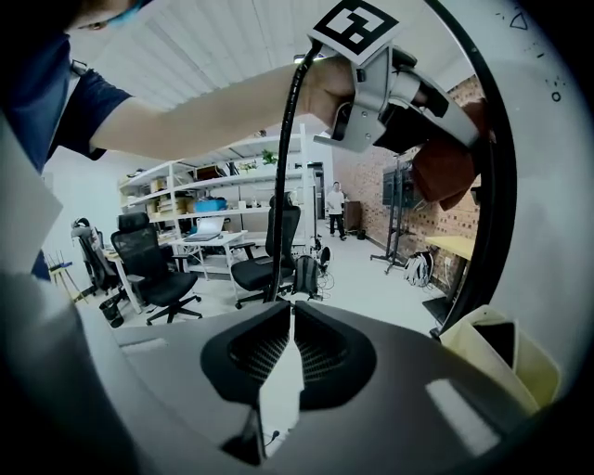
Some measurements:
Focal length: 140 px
<question>camera to the spot at pixel (214, 180) distance pls</question>
<answer>1.51 m</answer>
<question>From where the camera sits, does the spot at pixel (195, 172) lie nearer than the spot at pixel (343, 303)?</question>
<answer>nope</answer>
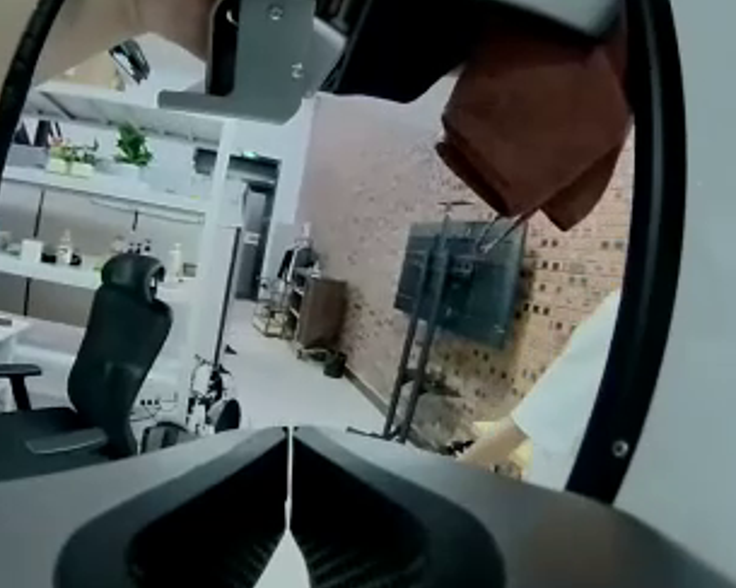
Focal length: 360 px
<question>camera to the cloth at (541, 128) distance pls</question>
<answer>0.13 m</answer>
<question>From where the camera sits, does the spot at pixel (556, 6) lie nearer than the spot at pixel (184, 401)?</question>
<answer>yep</answer>
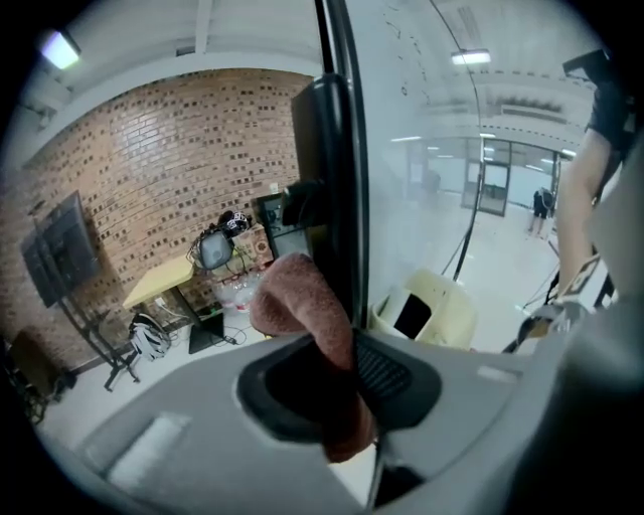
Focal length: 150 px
<question>camera to the spot at pixel (201, 337) distance pls</question>
<answer>1.05 m</answer>
